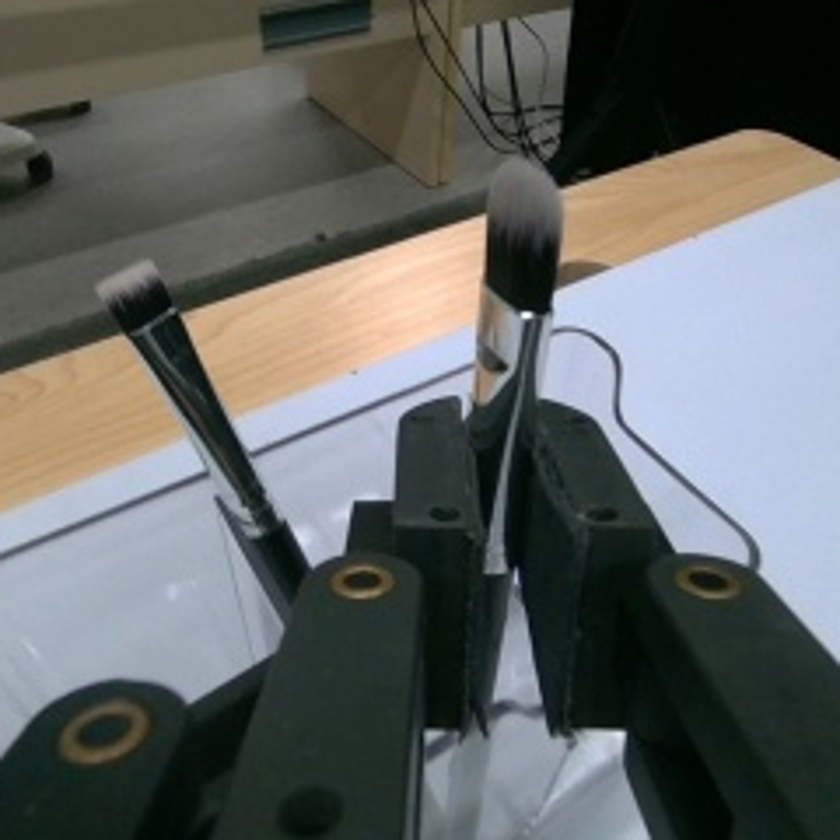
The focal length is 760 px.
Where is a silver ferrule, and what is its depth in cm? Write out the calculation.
Position in the image: (162, 341)
Edges: (153, 324), (267, 529)
Span in pixels = sqrt((267 - 153)^2 + (529 - 324)^2) = 235 px
Physical span ≈ 3.5 cm
Depth = focal length * physical span / span in pixels = 760 * 3.5 / 235 = 11.3 cm
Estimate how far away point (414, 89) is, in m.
1.59
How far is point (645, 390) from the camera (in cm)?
30.3
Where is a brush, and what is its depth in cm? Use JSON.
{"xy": [131, 292], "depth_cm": 11.3}
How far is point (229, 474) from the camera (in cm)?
10.6
